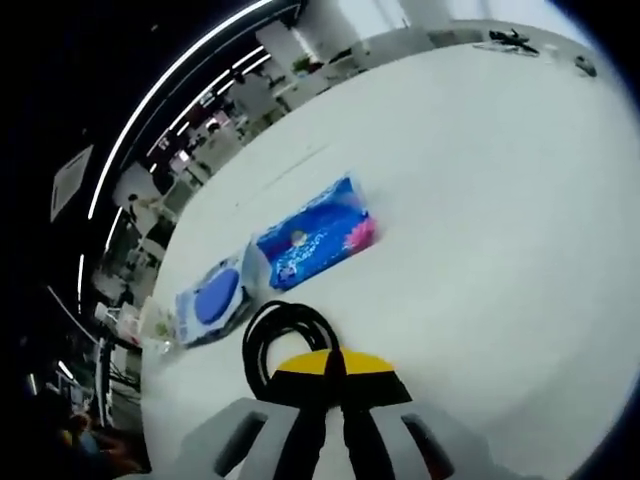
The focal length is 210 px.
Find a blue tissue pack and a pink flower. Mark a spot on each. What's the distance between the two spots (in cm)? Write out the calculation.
Blue tissue pack: pixel (332, 229), depth ≈ 22.7 cm
Pink flower: pixel (361, 237), depth ≈ 20.1 cm
Offset in the image plane ≈ 2.9 cm
Depth offset = 22.7 - 20.1 = 2.6 cm
Total distance = √(offset in the image plane² + depth offset²) = √(2.9² + 2.6²) = 3.9 cm
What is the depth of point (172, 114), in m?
3.18
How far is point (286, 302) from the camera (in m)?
0.20
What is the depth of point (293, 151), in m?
0.45
